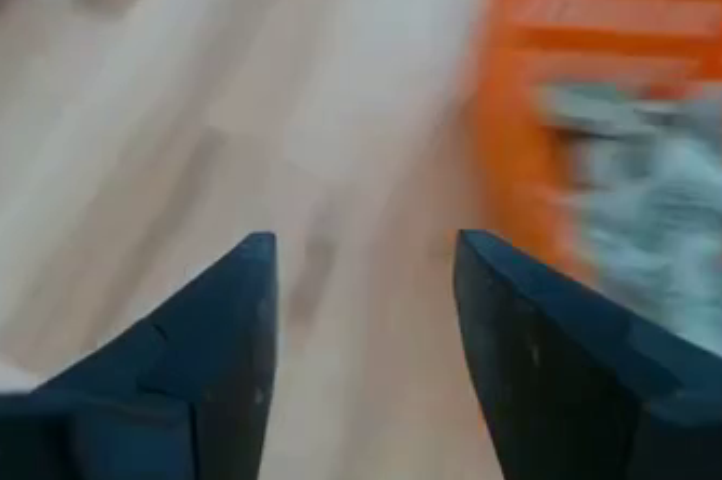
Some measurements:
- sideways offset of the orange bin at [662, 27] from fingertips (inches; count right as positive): +4.5
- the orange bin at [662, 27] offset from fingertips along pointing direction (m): 0.151
